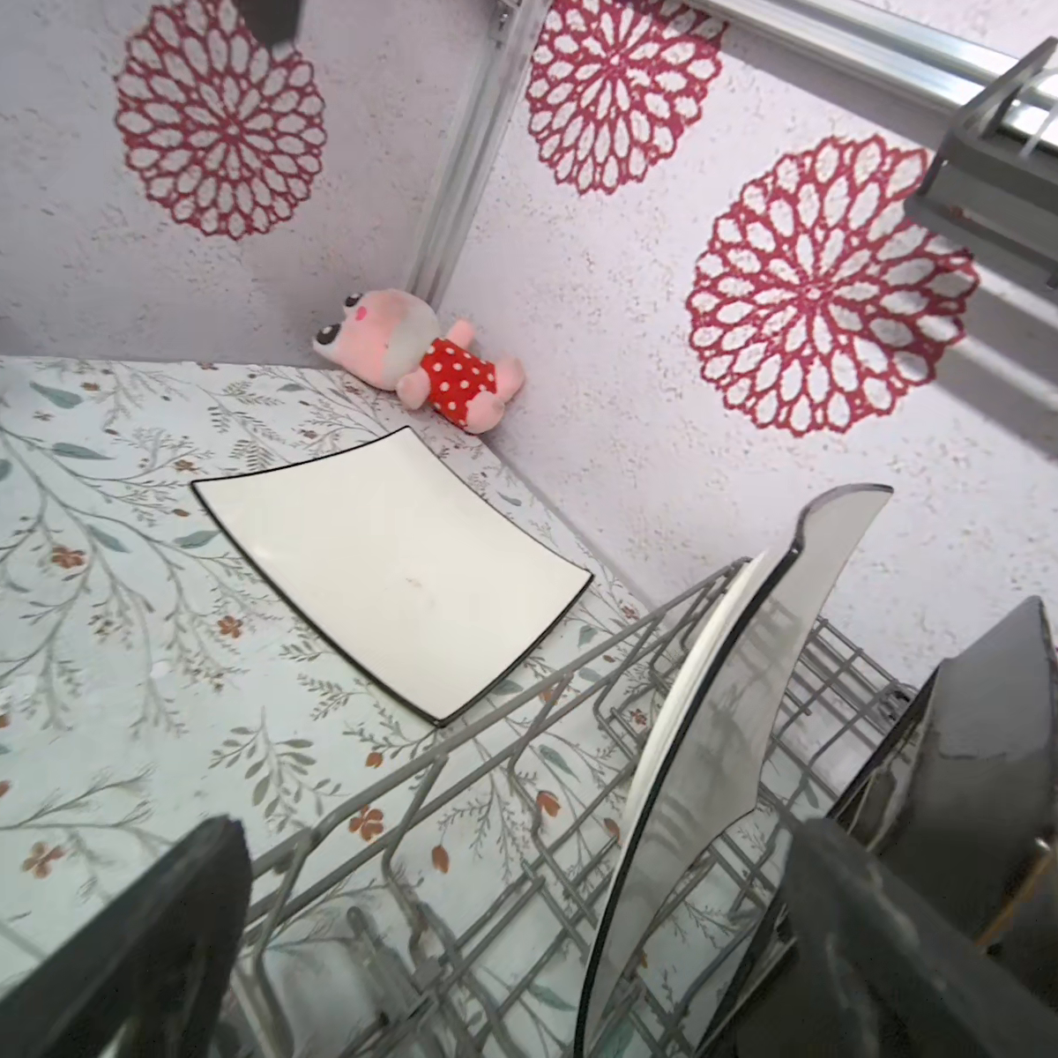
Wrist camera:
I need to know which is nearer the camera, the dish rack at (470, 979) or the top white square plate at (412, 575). The dish rack is closest.
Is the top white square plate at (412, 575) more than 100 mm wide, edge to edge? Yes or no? Yes.
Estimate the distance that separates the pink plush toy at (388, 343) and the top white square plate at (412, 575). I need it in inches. roughly 10.1 in
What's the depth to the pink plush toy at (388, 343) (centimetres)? 58.4 cm from the camera.
